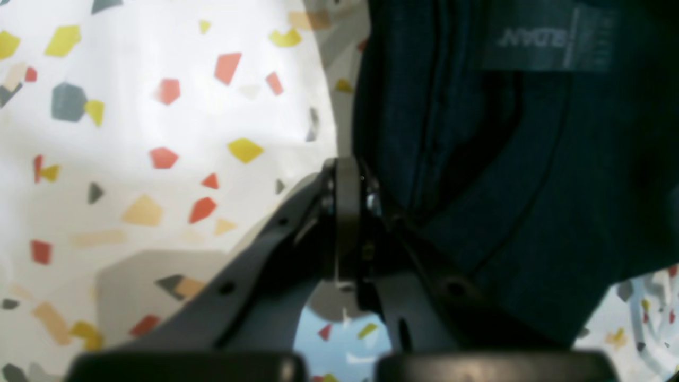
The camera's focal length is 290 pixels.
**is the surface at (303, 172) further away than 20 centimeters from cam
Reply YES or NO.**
NO.

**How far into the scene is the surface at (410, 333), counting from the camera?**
The depth is 8 centimeters.

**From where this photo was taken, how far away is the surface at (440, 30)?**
It's 12 centimeters away.

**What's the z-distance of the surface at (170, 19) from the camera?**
Its depth is about 11 centimeters.

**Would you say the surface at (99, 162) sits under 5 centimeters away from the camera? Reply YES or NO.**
NO.

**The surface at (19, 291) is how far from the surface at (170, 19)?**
I get 11 centimeters.

